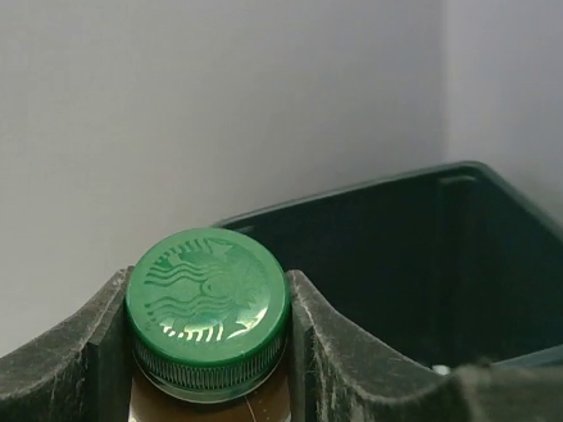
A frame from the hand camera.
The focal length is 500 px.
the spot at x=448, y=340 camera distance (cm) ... 69.1
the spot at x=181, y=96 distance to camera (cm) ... 56.8
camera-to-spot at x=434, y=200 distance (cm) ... 60.2
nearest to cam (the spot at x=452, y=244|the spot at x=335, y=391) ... spot at x=335, y=391
